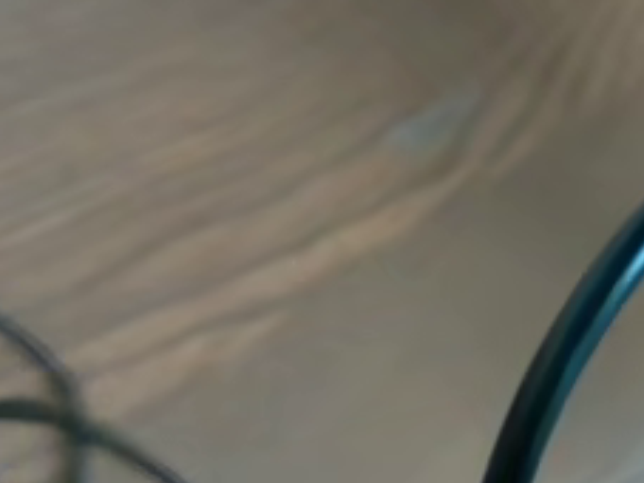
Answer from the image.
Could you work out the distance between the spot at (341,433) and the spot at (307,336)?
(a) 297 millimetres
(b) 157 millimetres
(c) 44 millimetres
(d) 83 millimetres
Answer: (c)
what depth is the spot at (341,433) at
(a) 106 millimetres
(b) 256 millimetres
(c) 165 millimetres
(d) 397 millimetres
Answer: (d)
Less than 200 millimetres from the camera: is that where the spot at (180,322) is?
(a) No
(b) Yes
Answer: (a)
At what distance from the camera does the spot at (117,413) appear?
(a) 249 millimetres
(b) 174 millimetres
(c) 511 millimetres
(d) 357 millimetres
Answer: (d)
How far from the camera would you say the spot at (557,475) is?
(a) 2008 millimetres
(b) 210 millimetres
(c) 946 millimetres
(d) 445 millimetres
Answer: (d)
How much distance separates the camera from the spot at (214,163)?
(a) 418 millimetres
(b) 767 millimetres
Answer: (a)
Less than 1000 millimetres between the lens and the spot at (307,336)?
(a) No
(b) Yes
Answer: (b)
